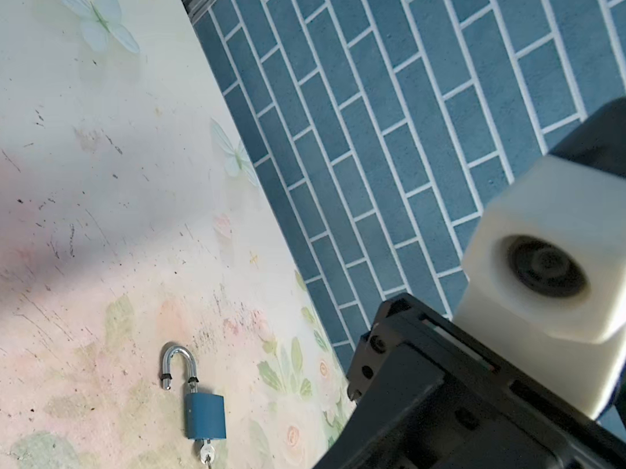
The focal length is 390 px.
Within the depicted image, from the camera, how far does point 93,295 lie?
0.932ft

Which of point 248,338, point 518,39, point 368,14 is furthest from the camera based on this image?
point 368,14

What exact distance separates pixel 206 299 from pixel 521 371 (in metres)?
0.33

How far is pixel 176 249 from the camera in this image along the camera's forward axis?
398 millimetres

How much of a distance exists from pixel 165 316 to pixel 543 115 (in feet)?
1.70

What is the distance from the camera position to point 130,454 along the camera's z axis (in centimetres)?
25.9

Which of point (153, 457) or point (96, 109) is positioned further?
point (96, 109)

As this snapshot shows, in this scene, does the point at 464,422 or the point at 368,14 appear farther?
the point at 368,14

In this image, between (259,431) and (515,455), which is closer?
(515,455)

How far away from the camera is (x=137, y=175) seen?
38.6cm

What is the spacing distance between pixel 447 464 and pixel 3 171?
32.2cm

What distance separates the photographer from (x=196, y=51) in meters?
0.61

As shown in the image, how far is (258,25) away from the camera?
673 millimetres

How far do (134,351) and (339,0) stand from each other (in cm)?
54.5

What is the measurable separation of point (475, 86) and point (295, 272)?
1.059 ft

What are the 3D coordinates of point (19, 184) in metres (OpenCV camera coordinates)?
(-0.223, -0.039, 0.265)

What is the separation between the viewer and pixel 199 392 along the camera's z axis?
333 millimetres

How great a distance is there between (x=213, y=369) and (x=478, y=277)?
13.13 inches

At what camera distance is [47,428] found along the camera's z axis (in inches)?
8.35

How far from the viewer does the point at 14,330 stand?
0.22 metres

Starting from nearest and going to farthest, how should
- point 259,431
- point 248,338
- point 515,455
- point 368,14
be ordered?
point 515,455
point 259,431
point 248,338
point 368,14

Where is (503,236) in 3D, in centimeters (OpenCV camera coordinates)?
(3.7, 0.2, 9.4)

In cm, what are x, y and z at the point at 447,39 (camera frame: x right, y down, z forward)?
(15.7, -22.4, 61.0)
